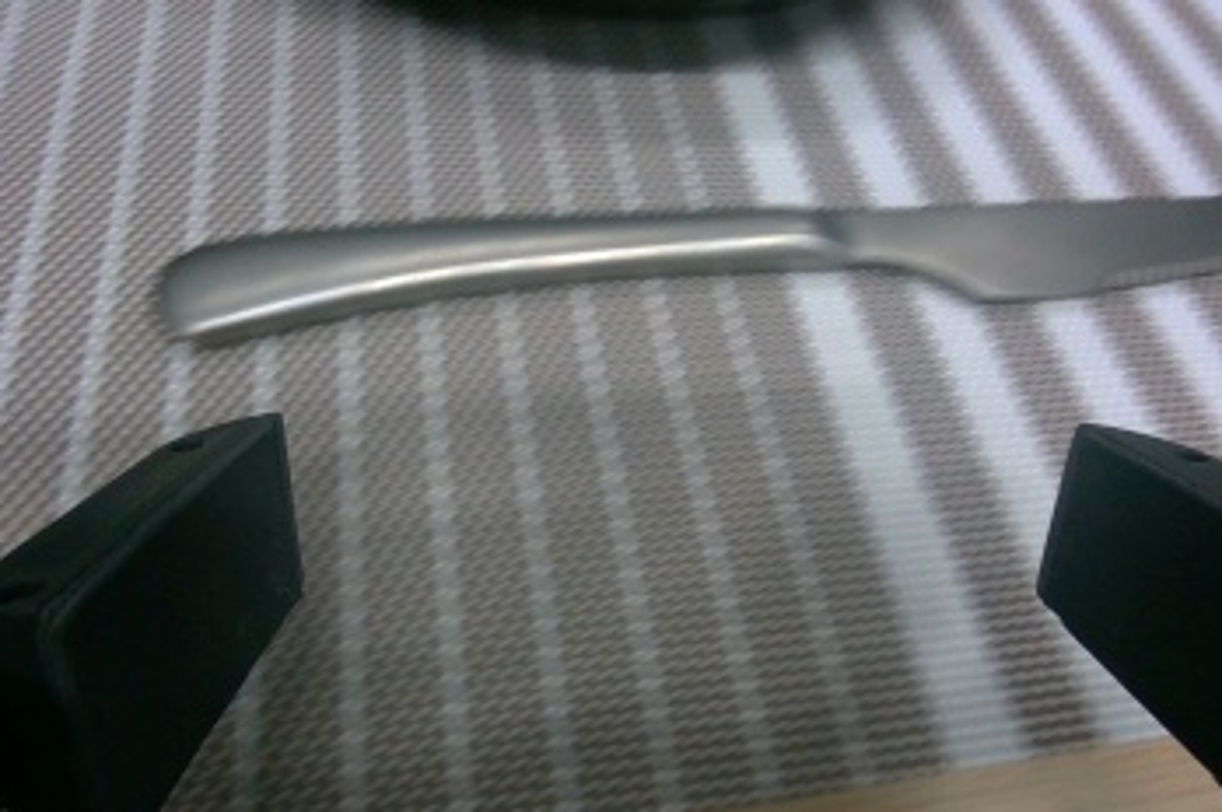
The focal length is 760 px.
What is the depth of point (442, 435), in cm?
11.5
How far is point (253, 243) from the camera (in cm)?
12.8
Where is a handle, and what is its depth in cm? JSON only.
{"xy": [250, 288], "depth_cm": 12.4}
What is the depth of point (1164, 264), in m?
0.144
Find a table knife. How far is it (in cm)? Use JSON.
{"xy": [1010, 253], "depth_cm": 14.3}
